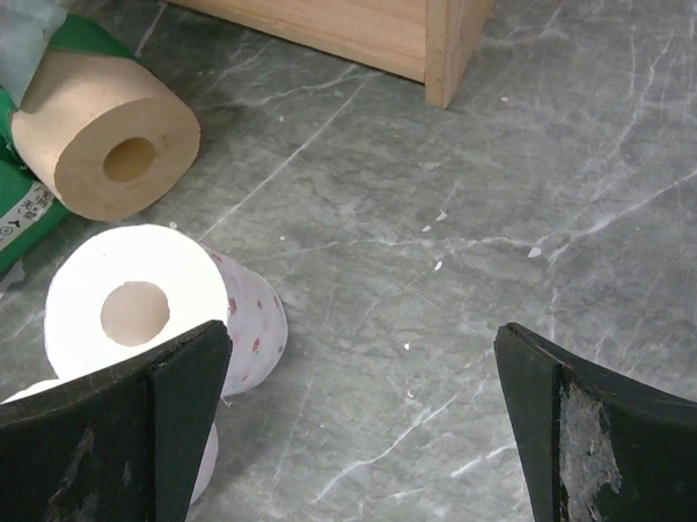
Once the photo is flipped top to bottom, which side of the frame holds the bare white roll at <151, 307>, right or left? left
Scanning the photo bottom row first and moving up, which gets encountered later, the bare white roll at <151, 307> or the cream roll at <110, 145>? the cream roll
